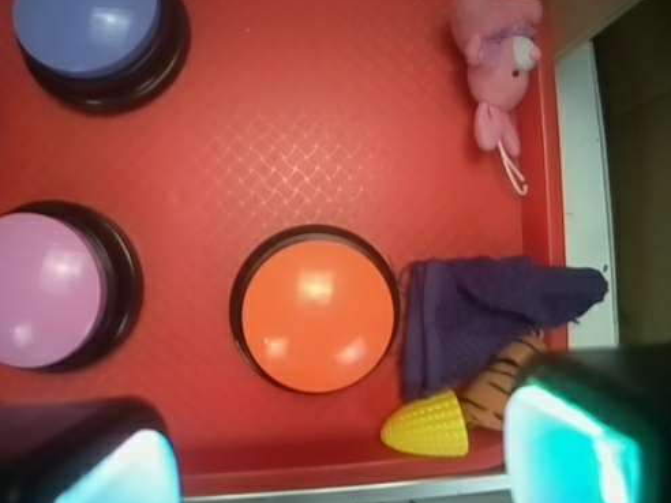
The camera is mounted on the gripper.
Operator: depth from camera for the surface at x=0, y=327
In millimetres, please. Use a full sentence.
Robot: The surface at x=0, y=327 sits 199 millimetres from the camera.
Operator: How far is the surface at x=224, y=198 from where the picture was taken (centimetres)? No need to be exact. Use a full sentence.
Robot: From where the picture was taken, the surface at x=224, y=198 is about 24 centimetres away.
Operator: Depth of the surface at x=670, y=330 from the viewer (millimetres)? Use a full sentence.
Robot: The surface at x=670, y=330 lies at roughly 248 millimetres from the camera.
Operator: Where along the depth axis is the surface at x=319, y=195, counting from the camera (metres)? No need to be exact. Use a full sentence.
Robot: Relative to the camera, the surface at x=319, y=195 sits at a depth of 0.25 metres.
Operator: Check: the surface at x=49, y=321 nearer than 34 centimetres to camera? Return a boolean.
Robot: true
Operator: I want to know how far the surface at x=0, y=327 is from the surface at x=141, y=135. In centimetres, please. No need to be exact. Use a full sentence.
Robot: The 3D distance between the surface at x=0, y=327 and the surface at x=141, y=135 comes to 12 centimetres.
